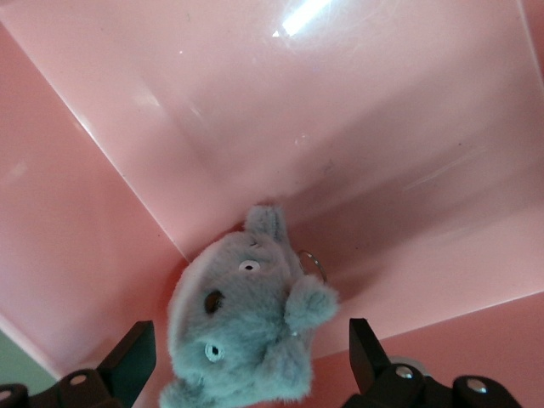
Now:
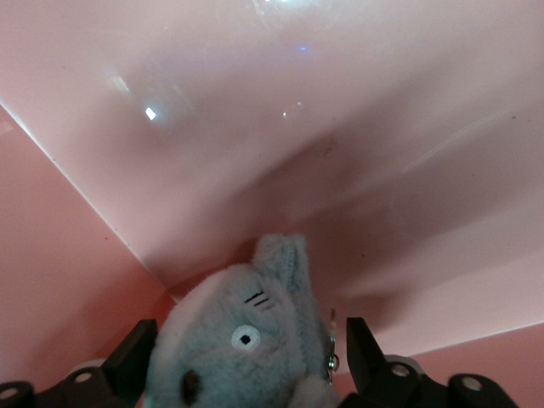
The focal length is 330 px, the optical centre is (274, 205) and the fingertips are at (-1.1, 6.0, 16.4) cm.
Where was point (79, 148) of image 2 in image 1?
[141, 164]
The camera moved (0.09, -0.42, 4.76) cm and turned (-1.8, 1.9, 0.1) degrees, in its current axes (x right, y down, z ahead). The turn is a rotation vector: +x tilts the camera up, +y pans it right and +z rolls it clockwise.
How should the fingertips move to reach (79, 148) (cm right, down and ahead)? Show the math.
In image 1: (141, 164)
Lens distortion: small
Without the rotation = (141, 164) rotated by (1.8, -1.9, -0.1) degrees = (127, 153)
Parallax in x = 127 - 79 = 48 px
Pixels from centre = 127 - 274 = -147 px
Depth = (focal length * move right - pixels from centre * move ahead) / parallax = (330 * 0.09 - (-147) * 4.76) / 48 = (29.7 - (-699.72)) / 48 = 729.42 / 48 = 15.2 cm
Right of the camera = (x - centre x) * depth / focal length = (79 - 274) * 15.2 / 330 = -9.0 cm
Down from the camera = (y - centre y) * depth / focal length = (148 - 205) * 15.2 / 330 = -2.6 cm
Offset = (right, down, depth) - fingertips = (-9.0, -2.6, 15.2) - (-1.1, 6.0, 16.4) = (-7.9, -8.6, -1.2) cm
Would the fingertips close on that exact spot? no
